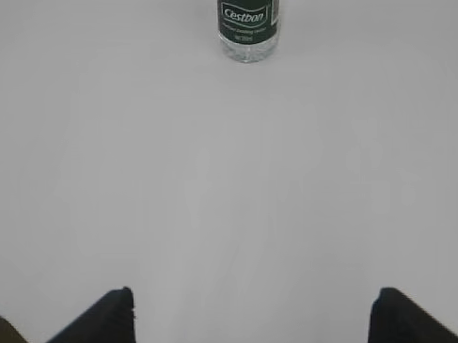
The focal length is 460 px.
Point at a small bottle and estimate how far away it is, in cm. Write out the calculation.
Pixel: (249, 27)
Edge pixels: (219, 31), (278, 31)
Apparent span = 278 − 219 = 59 px
Actual span ≈ 5.6 cm
Distance from the camera = focal length × actual span / apparent span = 460 × 5.6 / 59 = 43.7 cm
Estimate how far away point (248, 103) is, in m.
0.429
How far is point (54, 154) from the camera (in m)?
0.398
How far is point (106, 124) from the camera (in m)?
0.415
